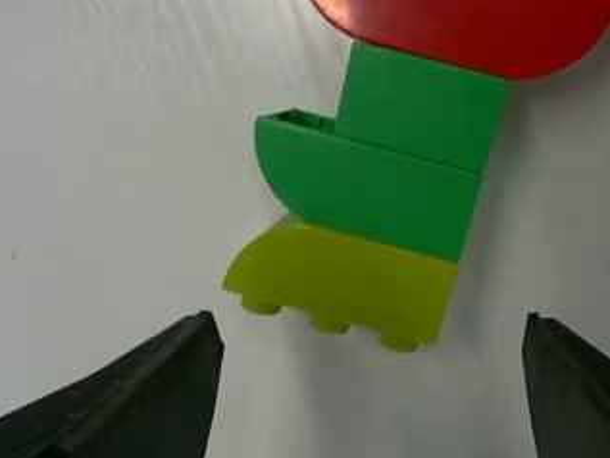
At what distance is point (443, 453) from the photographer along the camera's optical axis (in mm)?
194

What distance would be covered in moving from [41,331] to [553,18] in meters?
0.153

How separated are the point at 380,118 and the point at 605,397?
0.072 m

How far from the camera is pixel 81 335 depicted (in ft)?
0.686

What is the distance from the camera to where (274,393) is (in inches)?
7.90

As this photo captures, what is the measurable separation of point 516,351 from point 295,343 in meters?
0.057

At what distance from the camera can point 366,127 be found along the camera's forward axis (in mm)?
149

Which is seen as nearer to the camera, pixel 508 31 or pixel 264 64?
pixel 508 31

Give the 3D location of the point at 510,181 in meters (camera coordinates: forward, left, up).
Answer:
(0.175, -0.049, 0.011)

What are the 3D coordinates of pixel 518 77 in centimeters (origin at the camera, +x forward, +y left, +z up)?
(14.1, -4.1, 2.9)

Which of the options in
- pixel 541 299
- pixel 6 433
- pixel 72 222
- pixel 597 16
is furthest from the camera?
pixel 72 222

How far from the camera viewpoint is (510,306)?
0.181 m

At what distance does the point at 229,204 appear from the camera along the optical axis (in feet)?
0.630

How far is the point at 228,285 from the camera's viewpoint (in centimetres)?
16.4

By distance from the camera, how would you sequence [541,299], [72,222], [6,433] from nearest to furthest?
[6,433] < [541,299] < [72,222]

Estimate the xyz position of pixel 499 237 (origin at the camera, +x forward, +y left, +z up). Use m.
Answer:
(0.178, -0.047, -0.002)

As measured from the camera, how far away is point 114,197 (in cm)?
19.8

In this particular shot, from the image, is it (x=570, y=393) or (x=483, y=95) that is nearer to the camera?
(x=570, y=393)

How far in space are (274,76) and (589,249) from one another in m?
0.086

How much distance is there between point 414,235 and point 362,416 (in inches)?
2.61

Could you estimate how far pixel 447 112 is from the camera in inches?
5.71

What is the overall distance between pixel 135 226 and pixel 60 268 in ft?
0.081

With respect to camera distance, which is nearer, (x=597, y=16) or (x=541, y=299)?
(x=597, y=16)
